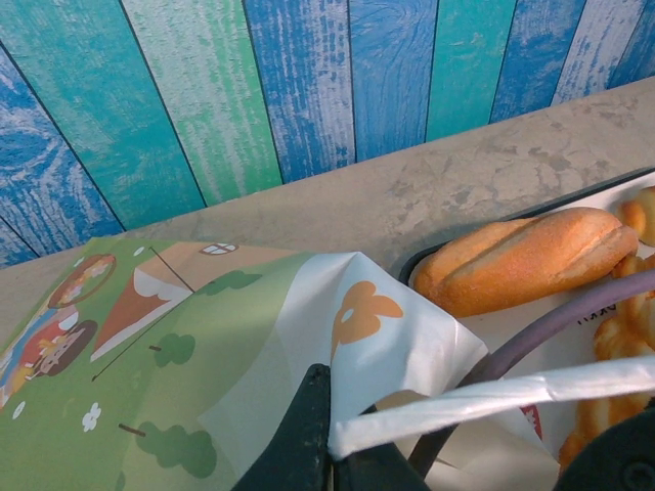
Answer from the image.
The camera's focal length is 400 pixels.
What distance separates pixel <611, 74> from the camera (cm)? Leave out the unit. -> 53.6
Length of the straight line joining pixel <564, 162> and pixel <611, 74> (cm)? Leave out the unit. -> 20.1
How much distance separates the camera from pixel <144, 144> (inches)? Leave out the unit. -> 15.6
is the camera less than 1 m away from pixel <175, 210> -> Yes
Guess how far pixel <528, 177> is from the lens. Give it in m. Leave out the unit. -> 0.437
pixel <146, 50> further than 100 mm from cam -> Yes
